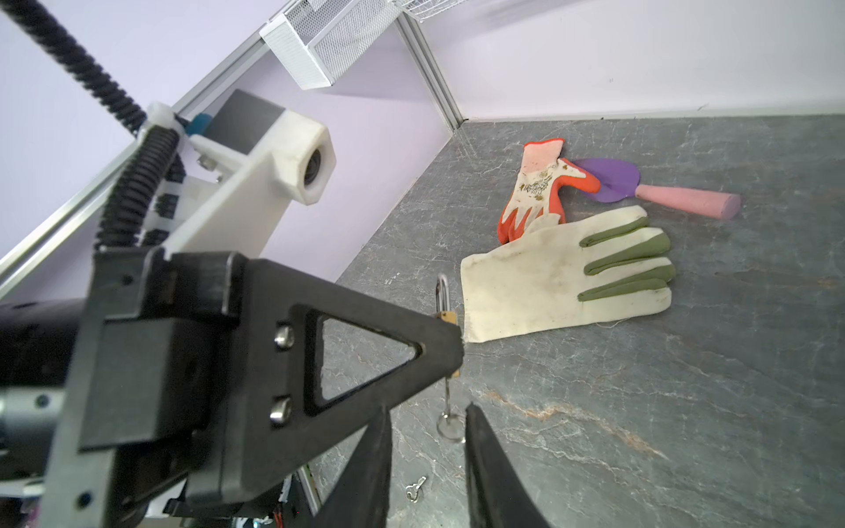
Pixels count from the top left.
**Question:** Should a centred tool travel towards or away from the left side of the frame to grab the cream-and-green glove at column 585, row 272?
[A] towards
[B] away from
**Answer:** [B] away from

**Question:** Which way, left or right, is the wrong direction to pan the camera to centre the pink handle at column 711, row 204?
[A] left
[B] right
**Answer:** [A] left

